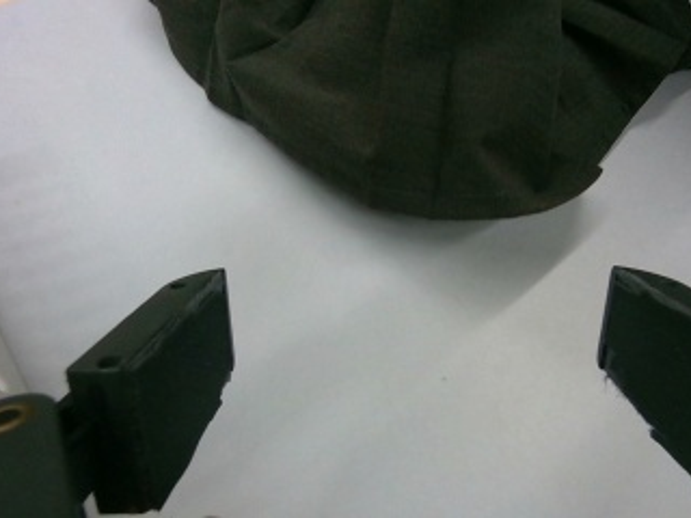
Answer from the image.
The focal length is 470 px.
distance from the point at [39, 380] to the point at [316, 292], in centimeters? 11.8 centimetres.
Along the viewing direction, how far away is the point at [39, 380], in centimeters? 19.9 centimetres.
depth from camera for the point at [175, 210]
Measure in centimeters. 24.3 centimetres.
